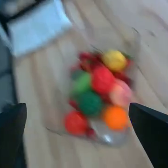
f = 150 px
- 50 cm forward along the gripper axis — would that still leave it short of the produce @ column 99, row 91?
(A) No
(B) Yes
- A
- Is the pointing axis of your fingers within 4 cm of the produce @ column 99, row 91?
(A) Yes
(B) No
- B
